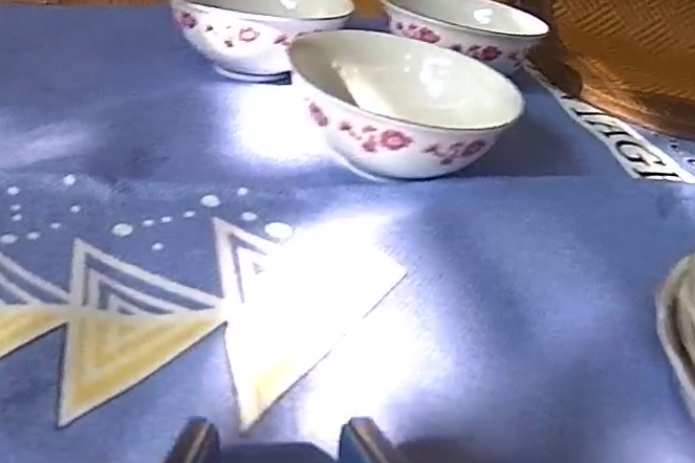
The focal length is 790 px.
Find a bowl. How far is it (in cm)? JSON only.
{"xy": [409, 82], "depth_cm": 33.1}
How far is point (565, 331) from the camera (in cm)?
23.3
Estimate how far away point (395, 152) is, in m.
0.271
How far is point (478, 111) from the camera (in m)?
0.311
